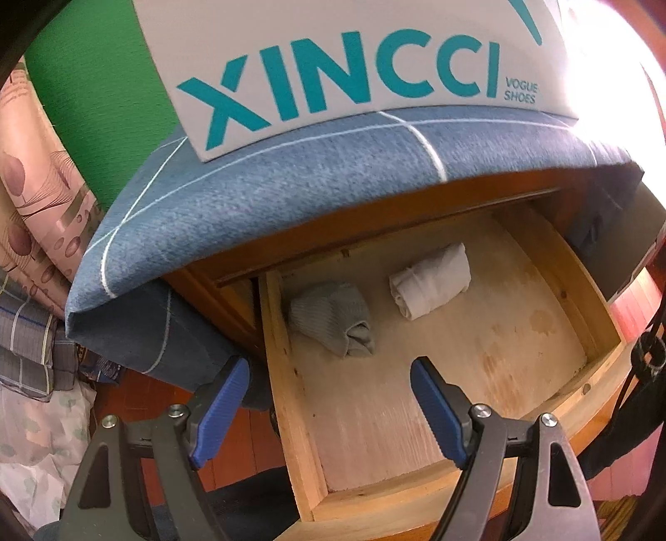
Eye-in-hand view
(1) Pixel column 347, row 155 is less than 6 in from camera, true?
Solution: Yes.
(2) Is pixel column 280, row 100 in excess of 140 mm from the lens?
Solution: No.
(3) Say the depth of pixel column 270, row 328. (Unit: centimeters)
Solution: 22.4 cm.
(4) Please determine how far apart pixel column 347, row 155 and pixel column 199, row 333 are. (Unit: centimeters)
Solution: 17.9 cm.
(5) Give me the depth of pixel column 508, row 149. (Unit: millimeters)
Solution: 70 mm.
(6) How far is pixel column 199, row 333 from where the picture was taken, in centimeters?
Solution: 18.8 cm.
